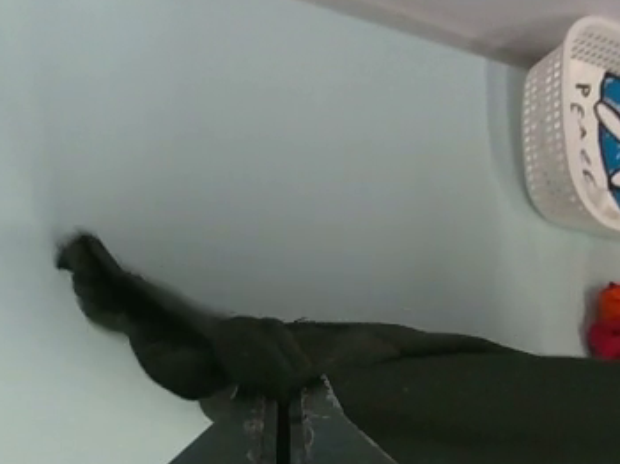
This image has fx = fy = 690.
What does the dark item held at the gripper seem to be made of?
Fabric
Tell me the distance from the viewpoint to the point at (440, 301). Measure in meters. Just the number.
0.704
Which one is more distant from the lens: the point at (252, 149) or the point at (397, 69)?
point at (397, 69)
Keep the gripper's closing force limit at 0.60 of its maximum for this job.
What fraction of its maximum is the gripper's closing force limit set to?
0.60 of maximum
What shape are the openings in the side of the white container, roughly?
They are small and roughly square, laid out in a grid.
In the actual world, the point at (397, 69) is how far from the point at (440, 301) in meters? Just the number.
0.244
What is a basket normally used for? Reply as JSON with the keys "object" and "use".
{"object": "basket", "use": "holding or storing things"}
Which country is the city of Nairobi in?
Kenya
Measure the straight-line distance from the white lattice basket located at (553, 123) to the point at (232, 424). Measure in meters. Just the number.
0.717
